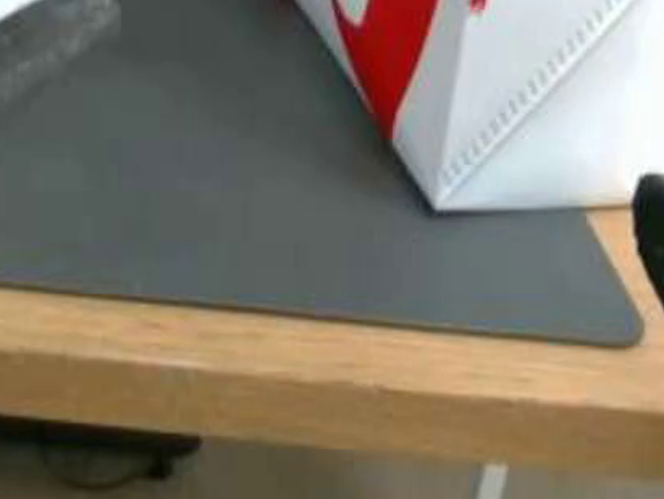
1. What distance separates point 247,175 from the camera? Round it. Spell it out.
thirty-three centimetres
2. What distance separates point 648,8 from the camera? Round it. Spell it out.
thirty-one centimetres
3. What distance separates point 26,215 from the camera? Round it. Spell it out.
twenty-nine centimetres
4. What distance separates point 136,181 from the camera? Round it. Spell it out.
thirty-two centimetres
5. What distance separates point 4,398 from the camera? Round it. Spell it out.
twenty-five centimetres
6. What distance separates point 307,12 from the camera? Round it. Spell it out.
forty-five centimetres
